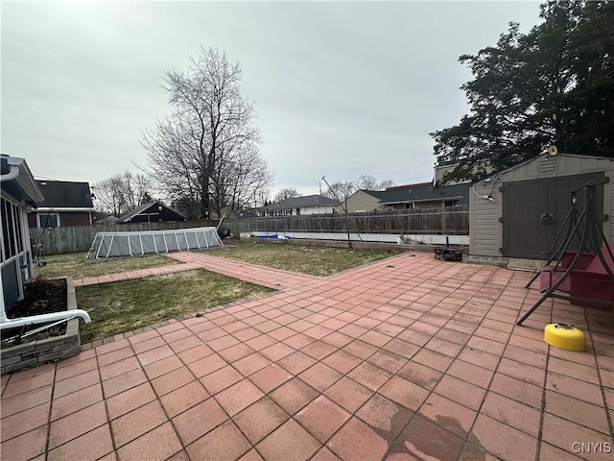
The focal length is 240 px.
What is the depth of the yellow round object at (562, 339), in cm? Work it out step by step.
Endpoints: (543, 333), (586, 340)
True size ≈ 39.5 cm
Size in the image = √((586 - 543)² + (340 - 333)²) = 44 px
Depth = focal length · true size / size in the image = 240 · 39.5 / 44 = 215.5 cm
